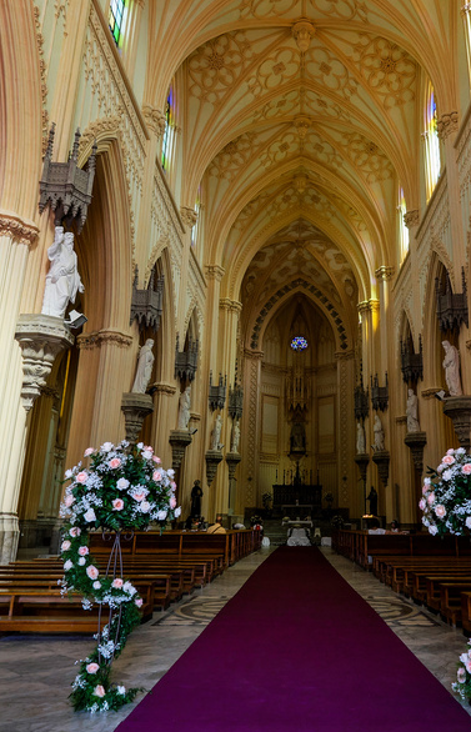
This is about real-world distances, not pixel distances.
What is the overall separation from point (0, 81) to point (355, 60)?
15.5 meters

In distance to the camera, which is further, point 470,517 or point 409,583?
point 409,583

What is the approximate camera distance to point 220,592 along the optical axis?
11898mm

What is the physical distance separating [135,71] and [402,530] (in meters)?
15.4

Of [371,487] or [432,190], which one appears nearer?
[432,190]

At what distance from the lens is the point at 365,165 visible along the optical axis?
93.5 ft

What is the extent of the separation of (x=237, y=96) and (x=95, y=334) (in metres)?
12.3

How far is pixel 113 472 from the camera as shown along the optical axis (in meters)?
5.53

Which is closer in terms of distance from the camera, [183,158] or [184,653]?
[184,653]

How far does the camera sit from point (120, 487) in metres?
5.43

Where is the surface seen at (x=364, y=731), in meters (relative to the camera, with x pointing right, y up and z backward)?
(0.73, -2.00, -4.43)

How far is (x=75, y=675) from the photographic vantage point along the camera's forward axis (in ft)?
18.8

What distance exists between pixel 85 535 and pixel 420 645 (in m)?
3.43

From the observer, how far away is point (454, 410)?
17.1 meters

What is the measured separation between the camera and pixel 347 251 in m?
34.4

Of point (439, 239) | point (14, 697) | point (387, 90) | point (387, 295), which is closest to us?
point (14, 697)

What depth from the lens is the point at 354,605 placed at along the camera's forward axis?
1004 centimetres

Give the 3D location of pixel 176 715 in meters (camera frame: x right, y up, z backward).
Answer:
(-0.33, -2.02, -4.77)

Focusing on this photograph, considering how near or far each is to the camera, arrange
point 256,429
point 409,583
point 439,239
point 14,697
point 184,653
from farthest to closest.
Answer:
point 256,429
point 439,239
point 409,583
point 184,653
point 14,697

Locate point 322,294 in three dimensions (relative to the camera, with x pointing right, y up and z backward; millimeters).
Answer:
(5024, 4172, -42063)

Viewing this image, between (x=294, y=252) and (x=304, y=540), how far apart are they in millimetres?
16220

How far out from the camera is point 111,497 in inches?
220

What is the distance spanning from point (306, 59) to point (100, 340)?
1382 cm
